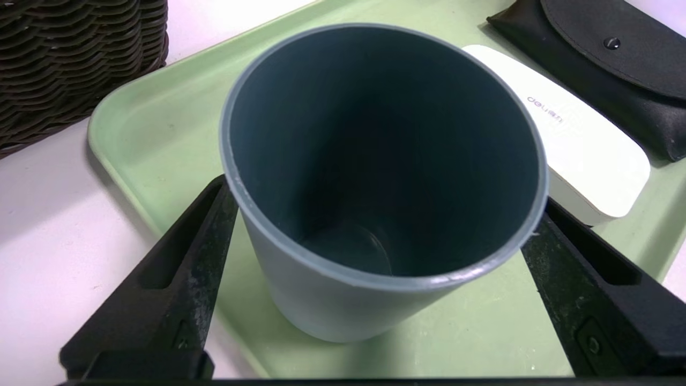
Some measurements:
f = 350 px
**Question:** Which is the more distant of the dark brown basket at [65, 58] and the teal-blue cup at [375, 160]? Tell me briefly.
**Answer:** the dark brown basket

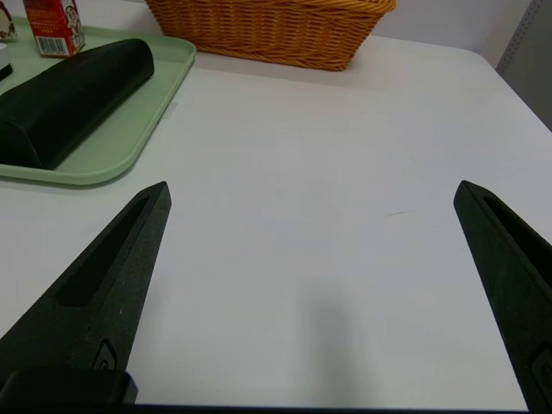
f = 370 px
**Question:** Which is the more distant of the surface at [0, 314] and the surface at [356, 214]? Tell me briefly.
**Answer:** the surface at [356, 214]

